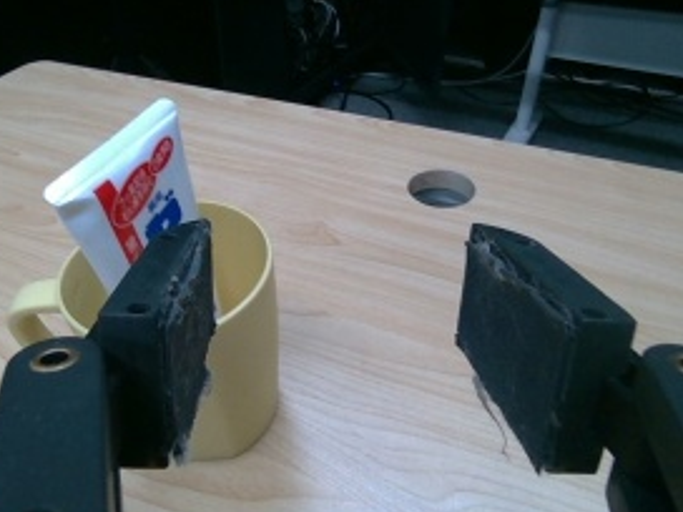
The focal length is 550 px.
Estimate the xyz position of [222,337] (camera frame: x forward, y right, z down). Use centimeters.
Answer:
(19.6, -4.4, 3.0)

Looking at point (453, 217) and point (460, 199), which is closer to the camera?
point (453, 217)

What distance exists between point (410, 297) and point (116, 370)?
27.5cm

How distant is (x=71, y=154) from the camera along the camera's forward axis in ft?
1.574

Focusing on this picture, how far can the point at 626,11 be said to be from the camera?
4.687ft

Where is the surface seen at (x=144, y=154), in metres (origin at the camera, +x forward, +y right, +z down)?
(0.177, -0.066, -0.034)

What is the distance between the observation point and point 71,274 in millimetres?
219

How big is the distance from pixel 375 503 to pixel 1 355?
0.232 m

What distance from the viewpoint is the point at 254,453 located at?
26.3cm

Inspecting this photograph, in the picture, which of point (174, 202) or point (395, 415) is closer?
point (174, 202)

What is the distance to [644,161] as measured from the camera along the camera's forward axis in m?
1.687

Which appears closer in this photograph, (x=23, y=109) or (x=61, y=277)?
(x=61, y=277)

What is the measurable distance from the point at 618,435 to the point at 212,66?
61.36 inches

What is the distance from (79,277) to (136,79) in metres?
0.449

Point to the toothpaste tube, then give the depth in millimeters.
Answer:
(126, 197), 172 millimeters

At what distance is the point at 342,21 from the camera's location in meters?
1.894

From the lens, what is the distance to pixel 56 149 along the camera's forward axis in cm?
48.8

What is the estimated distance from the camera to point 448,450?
263 mm
